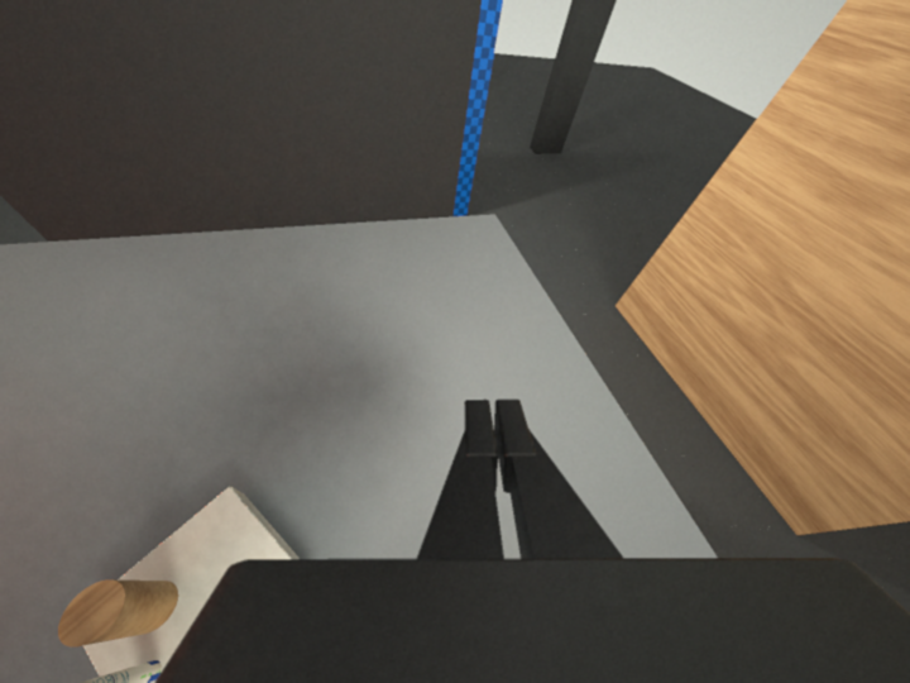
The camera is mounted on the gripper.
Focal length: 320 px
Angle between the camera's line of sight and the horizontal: 52 deg
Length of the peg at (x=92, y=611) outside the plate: 4 centimeters
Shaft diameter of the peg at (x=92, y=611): 2 centimeters
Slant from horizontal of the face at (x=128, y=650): 0 deg
